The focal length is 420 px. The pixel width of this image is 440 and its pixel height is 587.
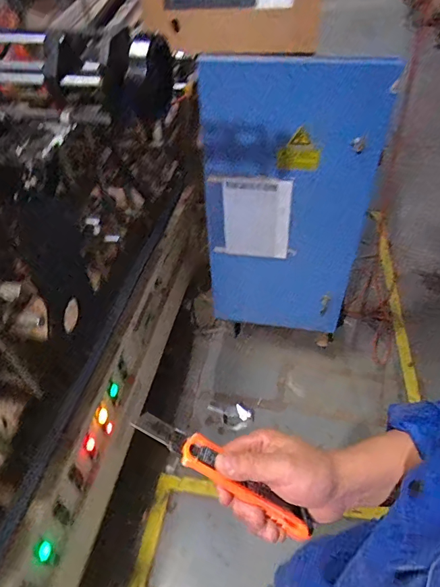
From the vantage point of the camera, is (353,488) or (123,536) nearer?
(353,488)

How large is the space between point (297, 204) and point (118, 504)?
1131 mm

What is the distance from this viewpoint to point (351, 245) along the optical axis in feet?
5.035

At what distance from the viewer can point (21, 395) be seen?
3.364ft

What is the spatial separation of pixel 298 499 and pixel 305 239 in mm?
1092

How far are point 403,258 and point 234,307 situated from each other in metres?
1.206

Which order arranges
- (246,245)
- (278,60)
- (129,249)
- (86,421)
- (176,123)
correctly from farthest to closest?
(176,123) → (246,245) → (129,249) → (86,421) → (278,60)

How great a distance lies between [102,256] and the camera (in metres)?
1.181

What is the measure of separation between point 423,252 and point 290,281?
1.358 metres

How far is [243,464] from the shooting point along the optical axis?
0.371 metres

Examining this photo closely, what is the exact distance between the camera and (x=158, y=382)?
1615mm

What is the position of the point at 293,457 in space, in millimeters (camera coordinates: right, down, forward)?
(66, 148, 375)

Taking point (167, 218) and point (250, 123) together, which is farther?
point (167, 218)

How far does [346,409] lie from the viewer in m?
1.688

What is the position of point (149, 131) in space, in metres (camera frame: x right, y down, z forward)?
(-0.228, -0.525, 1.350)

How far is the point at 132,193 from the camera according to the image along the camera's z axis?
1.281 m

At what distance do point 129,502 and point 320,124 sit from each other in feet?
4.369

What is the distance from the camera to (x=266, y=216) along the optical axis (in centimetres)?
132.1

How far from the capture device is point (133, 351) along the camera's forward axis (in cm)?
130.7

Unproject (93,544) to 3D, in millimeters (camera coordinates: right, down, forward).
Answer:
(-387, 768, 1276)

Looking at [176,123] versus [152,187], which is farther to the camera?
[176,123]

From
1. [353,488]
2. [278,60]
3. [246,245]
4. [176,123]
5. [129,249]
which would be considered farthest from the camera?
[176,123]

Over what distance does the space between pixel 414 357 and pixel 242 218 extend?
41.74 inches
